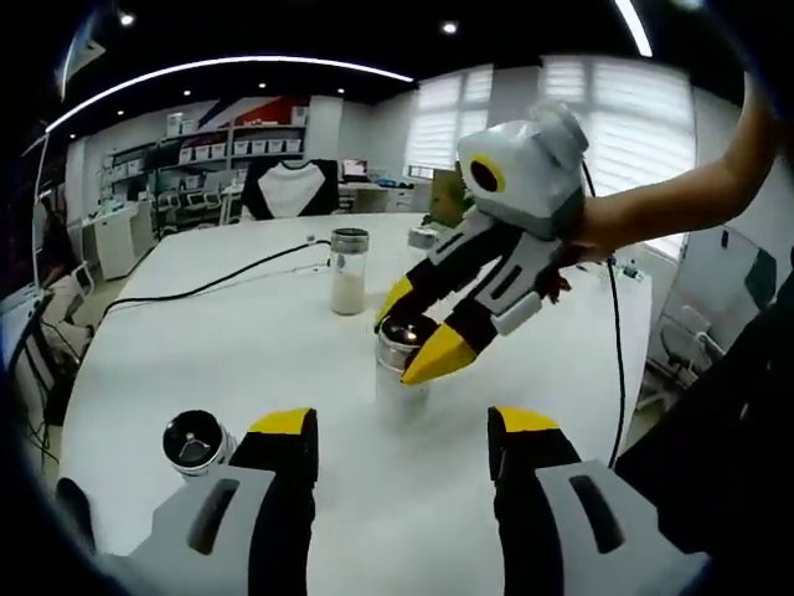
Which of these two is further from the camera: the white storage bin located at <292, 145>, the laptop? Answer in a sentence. Of the white storage bin located at <292, 145> and the laptop, the one farther from the camera is the white storage bin.
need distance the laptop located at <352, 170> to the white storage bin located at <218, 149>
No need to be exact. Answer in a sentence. The white storage bin located at <218, 149> lies at a distance from the laptop located at <352, 170> of about 2750 mm.
